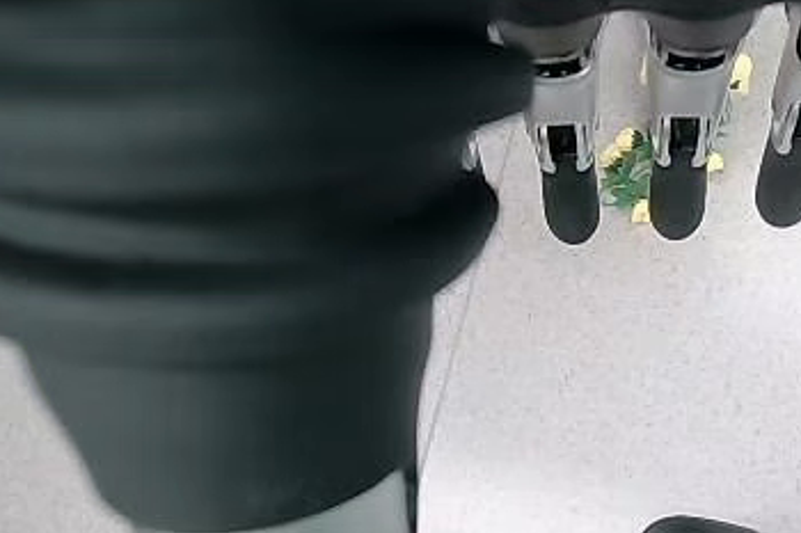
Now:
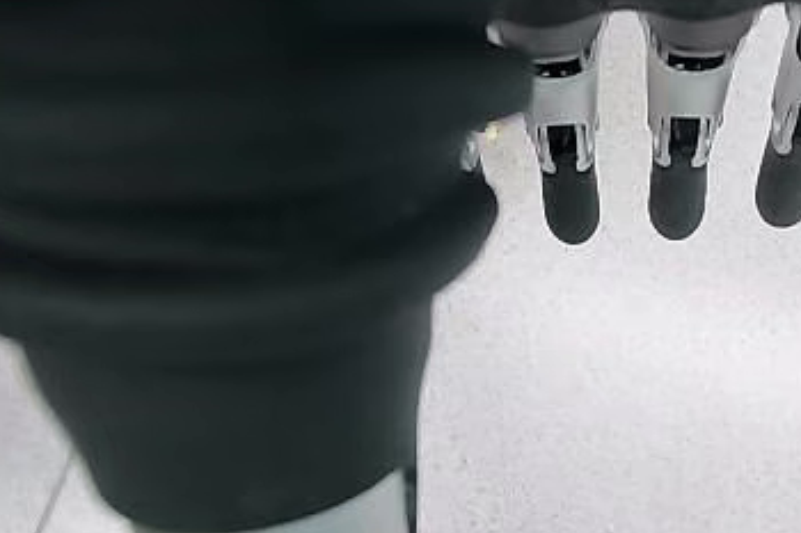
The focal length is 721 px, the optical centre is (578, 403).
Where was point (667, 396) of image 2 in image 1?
out of view
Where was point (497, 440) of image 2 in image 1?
[769, 384]
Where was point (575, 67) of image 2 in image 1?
on the gripper
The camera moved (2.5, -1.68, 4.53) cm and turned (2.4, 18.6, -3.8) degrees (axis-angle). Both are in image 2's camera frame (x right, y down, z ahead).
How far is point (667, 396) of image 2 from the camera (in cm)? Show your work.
Same point in image 1: out of view, so can't triangulate
Depth by eye ≈ 64.5 cm
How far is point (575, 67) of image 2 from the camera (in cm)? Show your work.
Same point in image 1: it moves with the camera, so can't triangulate
Depth by eye ≈ 14.8 cm
